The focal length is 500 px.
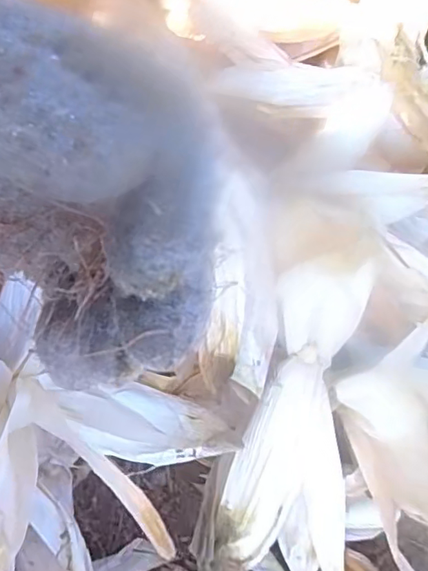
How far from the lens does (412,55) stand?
471 millimetres

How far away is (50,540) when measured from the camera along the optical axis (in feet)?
1.736

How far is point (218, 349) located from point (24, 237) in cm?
35.5

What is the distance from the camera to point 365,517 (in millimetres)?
615

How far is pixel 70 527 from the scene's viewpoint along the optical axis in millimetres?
533

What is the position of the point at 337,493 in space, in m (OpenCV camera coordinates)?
(0.115, 0.204, 0.590)

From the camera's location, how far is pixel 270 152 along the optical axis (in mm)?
507

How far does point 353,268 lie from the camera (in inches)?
17.42

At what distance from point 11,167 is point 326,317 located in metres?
0.462

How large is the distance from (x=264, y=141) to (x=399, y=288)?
19.3 centimetres

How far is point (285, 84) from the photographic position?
0.484 metres

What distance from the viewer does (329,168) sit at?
52.2 centimetres

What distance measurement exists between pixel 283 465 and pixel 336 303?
6.85 inches

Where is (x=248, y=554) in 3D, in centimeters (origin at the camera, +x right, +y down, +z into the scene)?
(2.2, 24.3, 52.6)

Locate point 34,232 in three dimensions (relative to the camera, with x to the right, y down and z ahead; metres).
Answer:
(-0.059, -0.018, 0.155)

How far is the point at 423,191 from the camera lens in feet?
1.772
